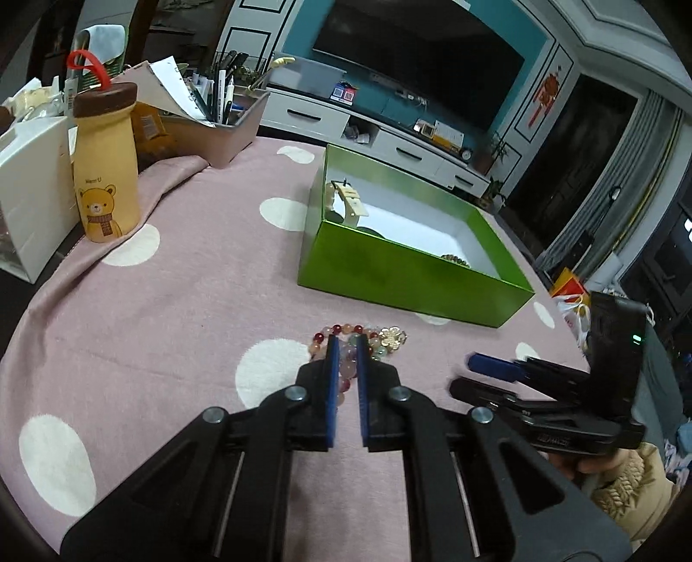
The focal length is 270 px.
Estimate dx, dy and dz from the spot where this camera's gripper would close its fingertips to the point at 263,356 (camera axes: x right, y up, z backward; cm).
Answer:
(-5.9, -2.4, -4.7)

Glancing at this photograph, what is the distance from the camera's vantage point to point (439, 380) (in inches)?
8.72

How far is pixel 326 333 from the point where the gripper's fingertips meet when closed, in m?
0.078

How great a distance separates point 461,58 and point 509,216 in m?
1.845

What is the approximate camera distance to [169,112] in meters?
0.228

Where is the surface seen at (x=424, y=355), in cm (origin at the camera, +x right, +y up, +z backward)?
(7.5, -7.7, -23.7)

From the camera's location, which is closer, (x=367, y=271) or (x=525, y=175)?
(x=367, y=271)

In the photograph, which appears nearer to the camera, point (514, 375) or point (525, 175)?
point (514, 375)

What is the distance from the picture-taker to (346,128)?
1.706 m

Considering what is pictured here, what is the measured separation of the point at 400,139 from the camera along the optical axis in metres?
1.751

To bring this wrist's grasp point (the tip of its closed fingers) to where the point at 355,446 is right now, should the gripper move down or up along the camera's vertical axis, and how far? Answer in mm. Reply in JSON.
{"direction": "down", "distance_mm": 83}

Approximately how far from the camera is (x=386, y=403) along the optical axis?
0.077 m

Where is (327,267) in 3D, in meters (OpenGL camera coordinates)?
(-0.015, 0.005, -0.223)

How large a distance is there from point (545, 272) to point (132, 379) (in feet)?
8.546

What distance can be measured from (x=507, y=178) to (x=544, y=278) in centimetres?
122.8

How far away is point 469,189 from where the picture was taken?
7.066ft

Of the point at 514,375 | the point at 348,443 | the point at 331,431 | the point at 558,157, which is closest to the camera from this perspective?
the point at 331,431

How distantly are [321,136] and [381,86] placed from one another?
2.240 feet

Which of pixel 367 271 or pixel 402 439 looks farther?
pixel 367 271

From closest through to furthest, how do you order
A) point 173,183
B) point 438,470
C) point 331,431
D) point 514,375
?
point 438,470 < point 331,431 < point 514,375 < point 173,183

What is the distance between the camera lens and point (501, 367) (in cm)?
20.1

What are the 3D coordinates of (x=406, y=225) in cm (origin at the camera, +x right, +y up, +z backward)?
(9.6, 7.6, -40.8)

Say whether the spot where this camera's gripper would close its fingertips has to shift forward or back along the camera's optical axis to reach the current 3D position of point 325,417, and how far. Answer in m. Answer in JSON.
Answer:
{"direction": "back", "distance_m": 0.059}

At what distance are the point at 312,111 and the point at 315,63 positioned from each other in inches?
13.78

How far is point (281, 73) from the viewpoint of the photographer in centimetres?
131.1

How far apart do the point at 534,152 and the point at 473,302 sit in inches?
119.13

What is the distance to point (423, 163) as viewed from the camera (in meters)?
1.914
